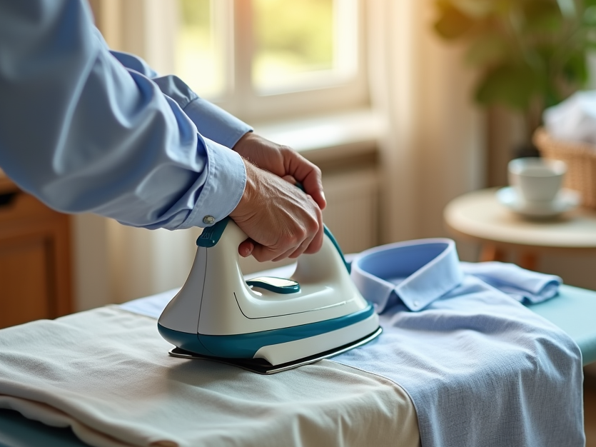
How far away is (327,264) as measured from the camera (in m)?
1.15

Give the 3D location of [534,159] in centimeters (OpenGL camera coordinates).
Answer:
(65, 17, -246)

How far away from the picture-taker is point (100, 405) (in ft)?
2.98

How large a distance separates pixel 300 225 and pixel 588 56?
6.08 feet

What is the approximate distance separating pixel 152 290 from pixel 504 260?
93cm

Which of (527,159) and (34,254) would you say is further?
(527,159)

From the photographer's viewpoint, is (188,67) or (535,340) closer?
(535,340)

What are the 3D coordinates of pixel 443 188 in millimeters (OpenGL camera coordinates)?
(436, 104, -2698)

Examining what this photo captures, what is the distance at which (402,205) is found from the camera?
8.91 feet

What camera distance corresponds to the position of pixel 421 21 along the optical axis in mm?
2652

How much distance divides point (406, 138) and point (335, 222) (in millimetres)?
328

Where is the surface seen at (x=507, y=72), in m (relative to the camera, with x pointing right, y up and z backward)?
(0.57, 0.41, -2.46)

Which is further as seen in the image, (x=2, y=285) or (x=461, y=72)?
(x=461, y=72)

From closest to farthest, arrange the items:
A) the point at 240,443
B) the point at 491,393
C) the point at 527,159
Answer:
the point at 240,443 < the point at 491,393 < the point at 527,159

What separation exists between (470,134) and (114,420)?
6.52ft

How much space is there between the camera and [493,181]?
2.92 meters

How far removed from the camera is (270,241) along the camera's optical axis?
105cm

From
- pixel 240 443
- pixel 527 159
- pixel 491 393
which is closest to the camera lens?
pixel 240 443

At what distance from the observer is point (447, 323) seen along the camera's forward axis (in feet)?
3.82

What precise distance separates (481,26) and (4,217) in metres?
1.47

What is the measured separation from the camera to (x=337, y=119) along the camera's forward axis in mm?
2851

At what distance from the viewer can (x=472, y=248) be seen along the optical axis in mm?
2681

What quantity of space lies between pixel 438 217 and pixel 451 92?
0.38m
